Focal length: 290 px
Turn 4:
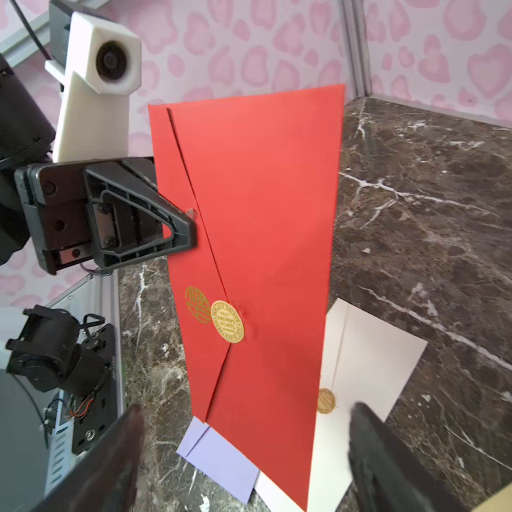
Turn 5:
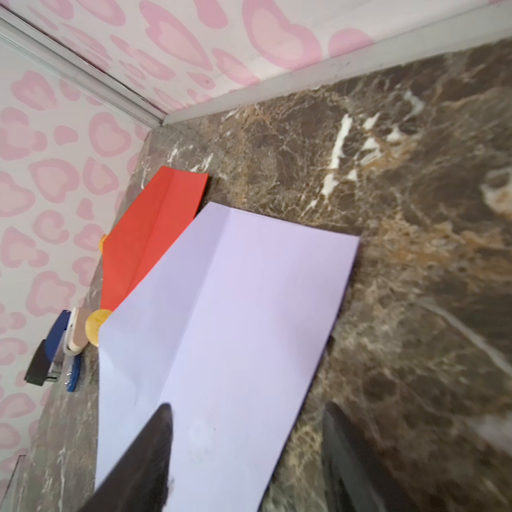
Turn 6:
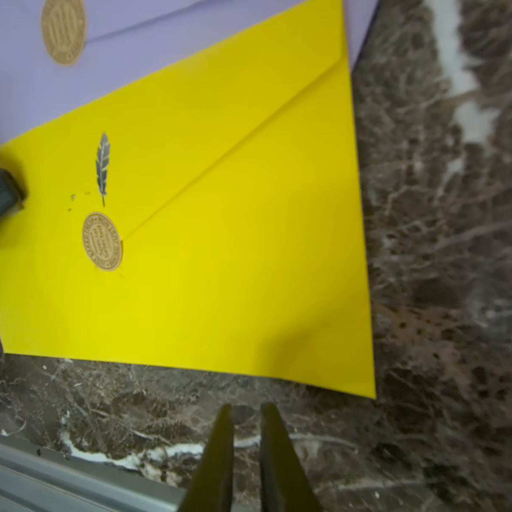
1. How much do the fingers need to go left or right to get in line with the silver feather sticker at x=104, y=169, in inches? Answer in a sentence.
For the fingers to line up with the silver feather sticker at x=104, y=169, the hand should shift 2.4in to the left.
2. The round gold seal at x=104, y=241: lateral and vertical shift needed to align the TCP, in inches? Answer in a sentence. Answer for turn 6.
The lateral and vertical move bringing the gripper in line with the round gold seal at x=104, y=241 is 2.6in to the left and 1.4in up.
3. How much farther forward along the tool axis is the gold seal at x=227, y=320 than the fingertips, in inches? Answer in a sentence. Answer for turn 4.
Ignoring sideways offset, the gold seal at x=227, y=320 is ahead of the fingertips along the tool axis by 2.7in.
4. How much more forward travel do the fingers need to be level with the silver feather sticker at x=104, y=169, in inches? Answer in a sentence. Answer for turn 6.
For the fingertips to be even with the silver feather sticker at x=104, y=169, the arm must advance 2.4in.
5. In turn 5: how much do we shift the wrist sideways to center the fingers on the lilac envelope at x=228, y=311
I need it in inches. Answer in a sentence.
The sideways correction needed to align the end effector with the lilac envelope at x=228, y=311 is 0.4in to the left.
